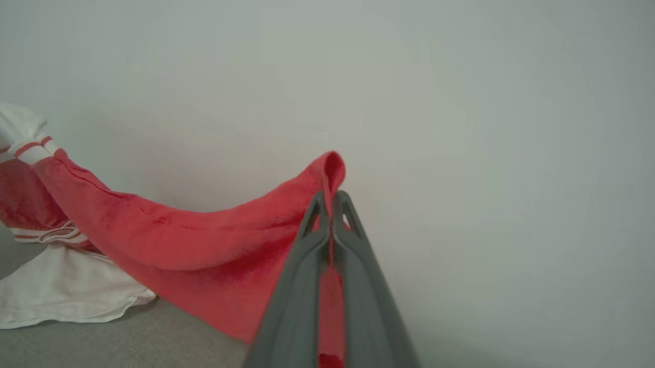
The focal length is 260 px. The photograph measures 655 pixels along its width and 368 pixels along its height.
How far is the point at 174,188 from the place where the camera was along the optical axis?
0.318 m

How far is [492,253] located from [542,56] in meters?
0.171

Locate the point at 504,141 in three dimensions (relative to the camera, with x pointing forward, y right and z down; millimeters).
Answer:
(196, 136, -33)

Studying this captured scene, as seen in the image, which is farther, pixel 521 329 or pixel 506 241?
pixel 521 329

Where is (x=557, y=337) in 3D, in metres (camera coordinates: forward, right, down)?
(0.269, 0.253, 0.169)

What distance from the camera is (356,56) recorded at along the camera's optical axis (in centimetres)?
19.6

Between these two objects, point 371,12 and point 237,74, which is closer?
point 371,12

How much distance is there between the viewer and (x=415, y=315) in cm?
31.0

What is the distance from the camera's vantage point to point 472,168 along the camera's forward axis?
0.211m

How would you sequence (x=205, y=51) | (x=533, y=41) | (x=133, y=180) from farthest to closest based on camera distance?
1. (x=133, y=180)
2. (x=205, y=51)
3. (x=533, y=41)

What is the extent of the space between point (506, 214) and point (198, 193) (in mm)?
323

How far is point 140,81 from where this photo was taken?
25.8 cm

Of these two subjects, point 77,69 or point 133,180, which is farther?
point 133,180

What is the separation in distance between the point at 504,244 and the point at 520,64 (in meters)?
0.155

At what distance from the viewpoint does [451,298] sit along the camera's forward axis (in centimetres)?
28.2

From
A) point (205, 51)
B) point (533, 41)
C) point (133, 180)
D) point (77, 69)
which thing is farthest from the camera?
point (133, 180)

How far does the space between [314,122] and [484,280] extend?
232mm

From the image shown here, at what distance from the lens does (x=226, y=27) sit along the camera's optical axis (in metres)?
0.212

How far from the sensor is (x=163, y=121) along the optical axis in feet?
0.899

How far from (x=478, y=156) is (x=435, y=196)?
0.160 ft

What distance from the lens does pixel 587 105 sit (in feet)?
0.562

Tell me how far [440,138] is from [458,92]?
0.036 metres

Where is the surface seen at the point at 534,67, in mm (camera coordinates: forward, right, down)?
(170, 141, -80)
